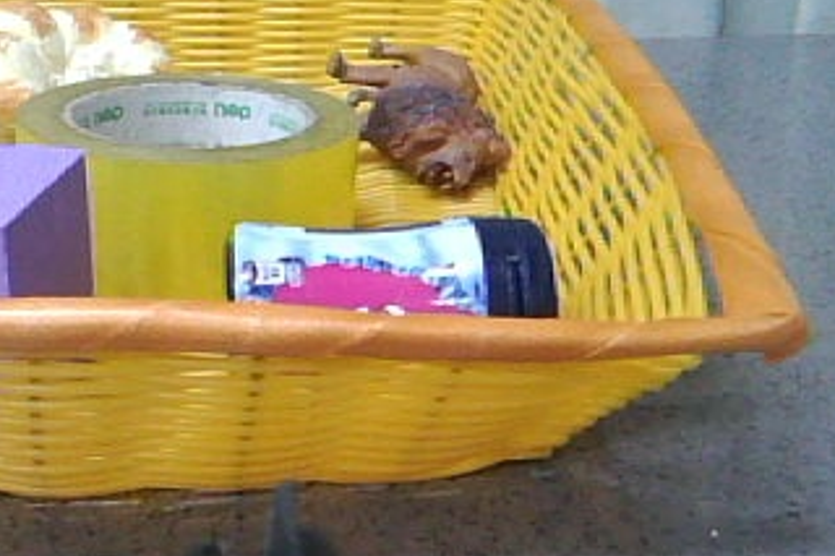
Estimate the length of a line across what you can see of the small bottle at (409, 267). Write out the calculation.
Actual span: about 7.8 cm
Endpoints: (228, 267), (554, 267)
Span in pixels = 554 - 228 = 326 px
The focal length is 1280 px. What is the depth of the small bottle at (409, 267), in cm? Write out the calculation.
Distance = focal length * actual span / span in pixels = 1280 * 7.8 / 326 = 30.6 cm
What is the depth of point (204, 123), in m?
0.45
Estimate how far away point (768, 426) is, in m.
0.33
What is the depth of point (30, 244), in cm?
30.6
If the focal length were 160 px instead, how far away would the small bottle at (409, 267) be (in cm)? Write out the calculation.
Distance = focal length * actual span / span in pixels = 160 * 7.8 / 326 = 3.8 cm
